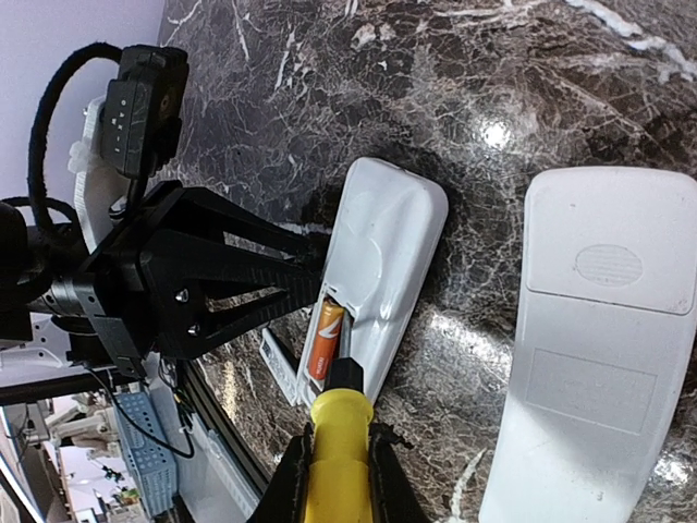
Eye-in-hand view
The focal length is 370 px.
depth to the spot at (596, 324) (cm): 8.2
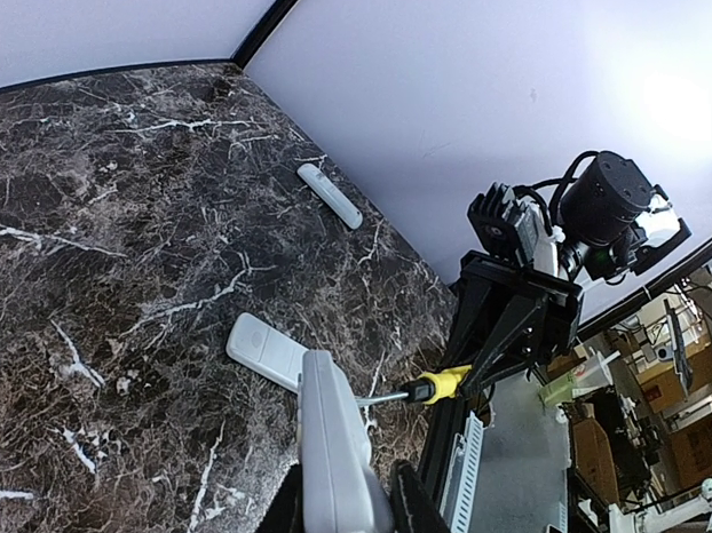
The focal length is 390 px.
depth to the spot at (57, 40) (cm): 34.6
